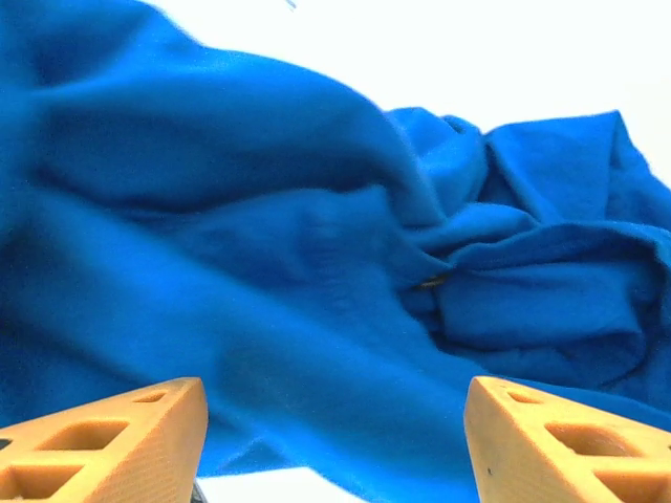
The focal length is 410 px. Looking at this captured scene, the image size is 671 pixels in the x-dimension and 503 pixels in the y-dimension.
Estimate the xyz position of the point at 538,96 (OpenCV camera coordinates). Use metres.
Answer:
(0.153, -0.113, 0.305)

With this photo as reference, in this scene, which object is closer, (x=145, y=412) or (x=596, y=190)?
(x=145, y=412)

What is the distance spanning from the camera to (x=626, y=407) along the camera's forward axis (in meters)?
0.17

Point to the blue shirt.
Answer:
(315, 282)

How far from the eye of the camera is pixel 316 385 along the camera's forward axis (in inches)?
4.70

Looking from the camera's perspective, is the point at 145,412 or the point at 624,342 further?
the point at 624,342

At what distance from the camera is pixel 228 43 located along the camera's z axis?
0.70 metres

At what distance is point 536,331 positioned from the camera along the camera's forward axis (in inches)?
7.44

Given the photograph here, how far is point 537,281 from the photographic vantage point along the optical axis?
7.62 inches

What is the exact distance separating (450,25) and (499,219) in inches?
11.30

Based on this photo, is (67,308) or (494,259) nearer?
(67,308)

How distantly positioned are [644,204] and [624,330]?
78 millimetres

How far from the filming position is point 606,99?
26.8 centimetres

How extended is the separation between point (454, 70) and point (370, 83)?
0.384ft

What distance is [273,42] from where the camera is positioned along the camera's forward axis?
738 millimetres

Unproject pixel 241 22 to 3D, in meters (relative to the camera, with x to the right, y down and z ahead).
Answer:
(-0.156, -0.387, 0.700)

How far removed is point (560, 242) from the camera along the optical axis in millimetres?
190
